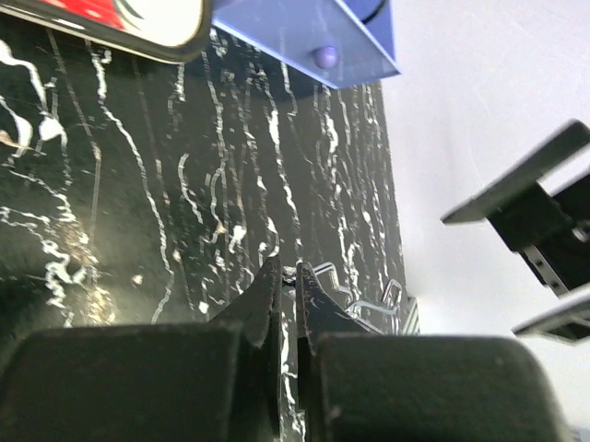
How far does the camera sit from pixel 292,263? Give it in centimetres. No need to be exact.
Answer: Approximately 30 cm.
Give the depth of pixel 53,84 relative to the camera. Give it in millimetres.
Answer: I'd estimate 142 mm.
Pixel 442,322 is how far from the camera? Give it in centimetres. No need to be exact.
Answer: About 75 cm from the camera.
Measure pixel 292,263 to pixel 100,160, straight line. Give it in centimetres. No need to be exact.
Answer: They're about 18 cm apart.
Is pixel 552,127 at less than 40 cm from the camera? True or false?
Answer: False.
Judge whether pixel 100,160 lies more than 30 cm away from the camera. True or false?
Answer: False.
